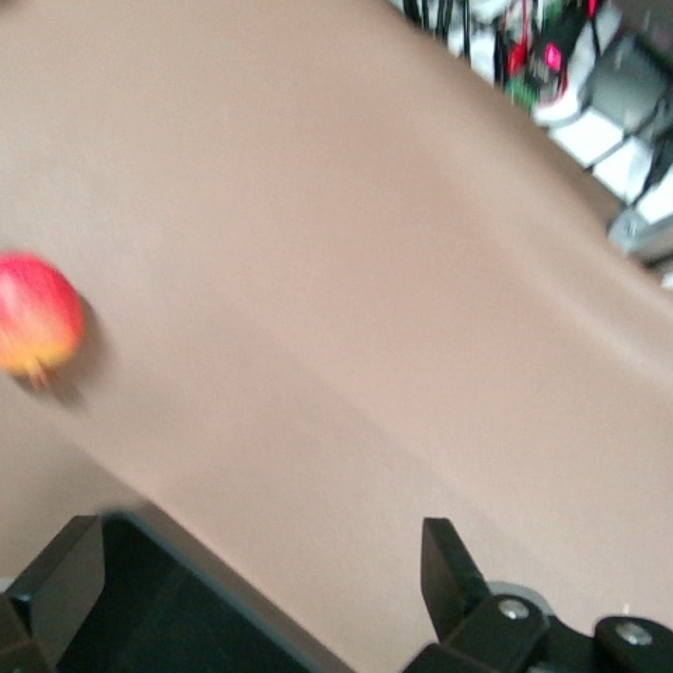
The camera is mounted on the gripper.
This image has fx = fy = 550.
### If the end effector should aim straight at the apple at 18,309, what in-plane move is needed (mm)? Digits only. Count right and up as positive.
-162, 68

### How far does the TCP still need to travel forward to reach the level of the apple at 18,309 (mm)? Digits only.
178

